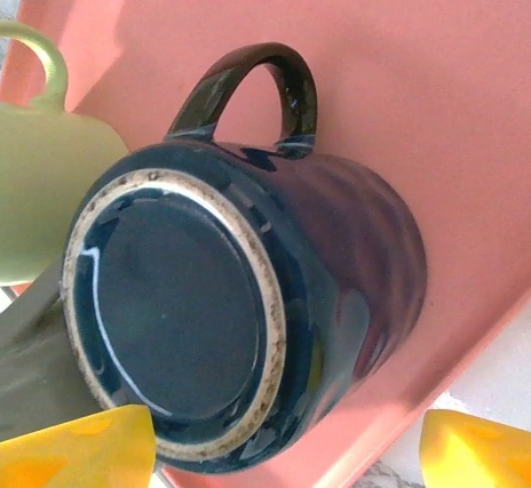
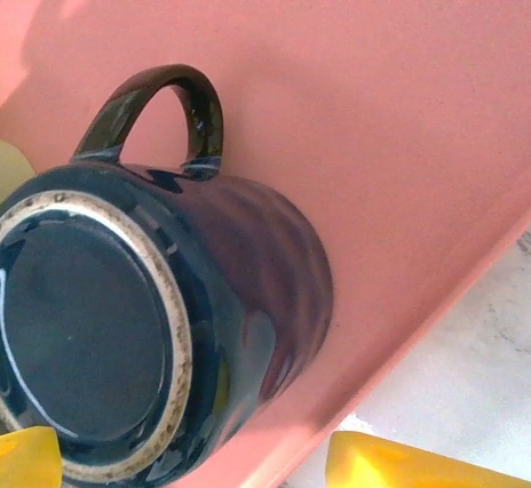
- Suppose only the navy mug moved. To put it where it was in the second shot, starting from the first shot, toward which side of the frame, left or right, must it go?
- Left
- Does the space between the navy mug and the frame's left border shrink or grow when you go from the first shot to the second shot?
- Shrink
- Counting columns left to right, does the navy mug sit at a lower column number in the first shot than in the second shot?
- No
